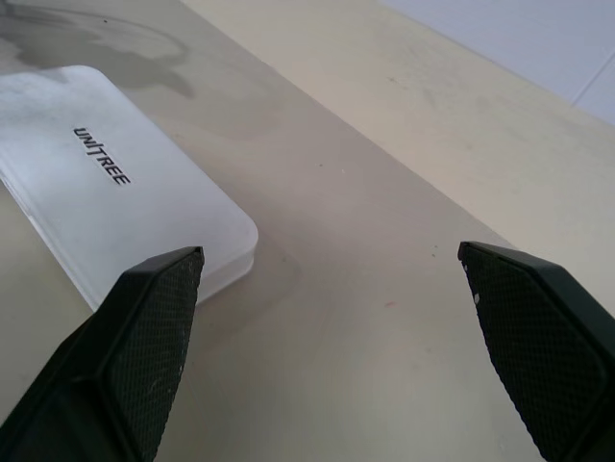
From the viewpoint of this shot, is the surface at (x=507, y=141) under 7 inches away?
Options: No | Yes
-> No
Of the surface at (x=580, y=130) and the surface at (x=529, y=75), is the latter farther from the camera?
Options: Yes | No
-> Yes
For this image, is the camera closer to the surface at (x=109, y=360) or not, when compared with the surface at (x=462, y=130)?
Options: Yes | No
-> Yes
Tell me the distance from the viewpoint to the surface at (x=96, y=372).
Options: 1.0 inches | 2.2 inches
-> 2.2 inches
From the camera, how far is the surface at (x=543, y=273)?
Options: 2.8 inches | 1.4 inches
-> 2.8 inches
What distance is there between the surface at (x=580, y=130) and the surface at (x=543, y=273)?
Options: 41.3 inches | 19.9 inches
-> 19.9 inches
